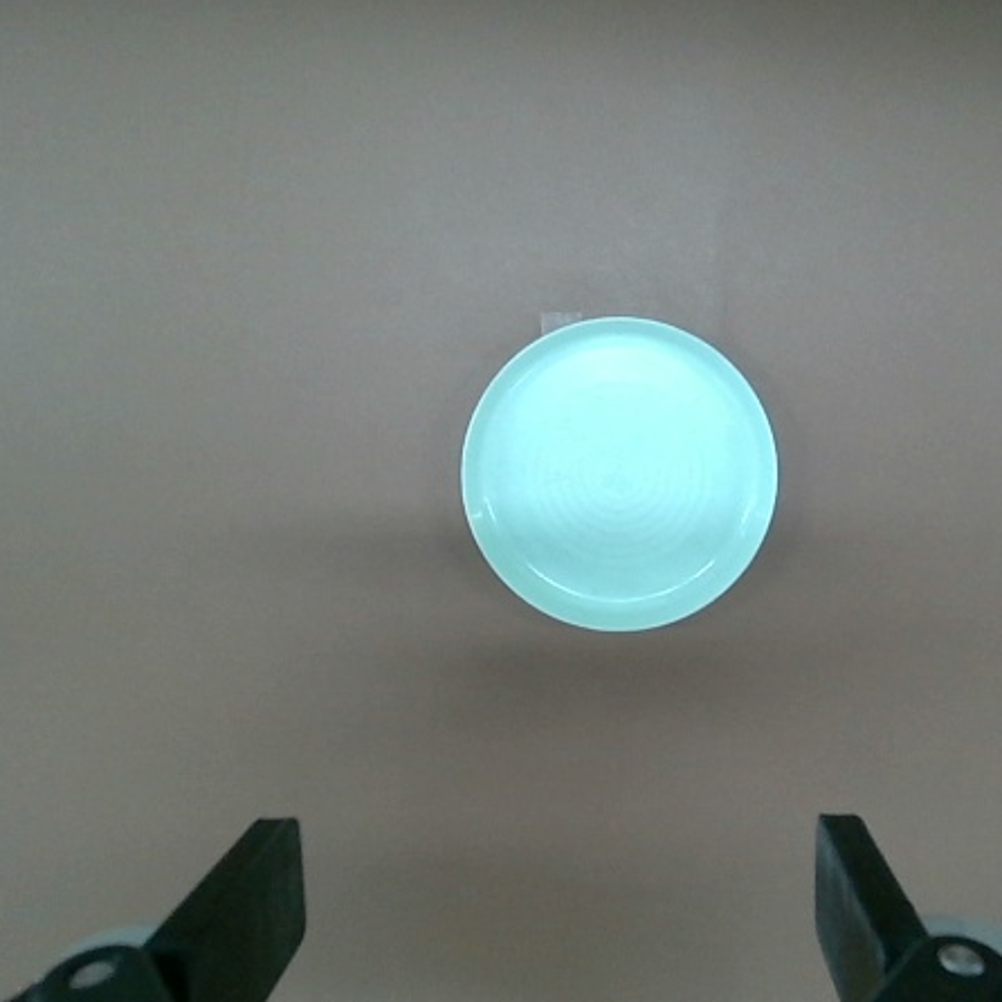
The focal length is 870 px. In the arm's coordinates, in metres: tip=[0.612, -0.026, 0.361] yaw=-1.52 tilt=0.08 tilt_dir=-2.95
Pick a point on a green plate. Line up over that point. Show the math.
Green plate: at (621, 472)
Spot straight below the gripper: (590, 509)
Offset right in the image ≈ 0.019 m
Offset up in the image ≈ 0.022 m
Image right, in the arm's axes = (cos(yaw), sin(yaw)) = (cos(-1.52), sin(-1.52)) = (0.051, -0.999)
Image up, in the arm's axes = (-sin(yaw), cos(yaw)) = (0.999, 0.051)
Move = offset right × image right + offset up × image up = 0.019 × (0.051, -0.999) + 0.022 × (0.999, 0.051) = (0.023, -0.018) m
Goal = tip + move = (0.612, -0.026) + (0.023, -0.018) = (0.635, -0.044) m
Distance to move = √(0.023² + (-0.018)²) = 0.029 m
Lined up to begin with (within 0.02 m)? 0.029 ≥ 0.02, so no
